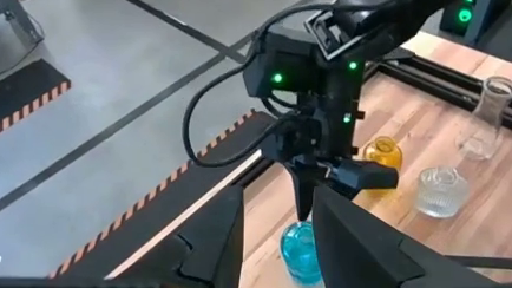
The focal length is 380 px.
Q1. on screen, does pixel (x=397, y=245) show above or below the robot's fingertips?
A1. Below

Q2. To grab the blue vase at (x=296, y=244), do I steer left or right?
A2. Right

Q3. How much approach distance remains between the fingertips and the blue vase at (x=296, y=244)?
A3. 12.7 inches

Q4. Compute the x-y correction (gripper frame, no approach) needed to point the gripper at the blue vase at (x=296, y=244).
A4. Right by 2.1 inches, down by 9.6 inches

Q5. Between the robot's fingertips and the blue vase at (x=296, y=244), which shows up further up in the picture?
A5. The robot's fingertips

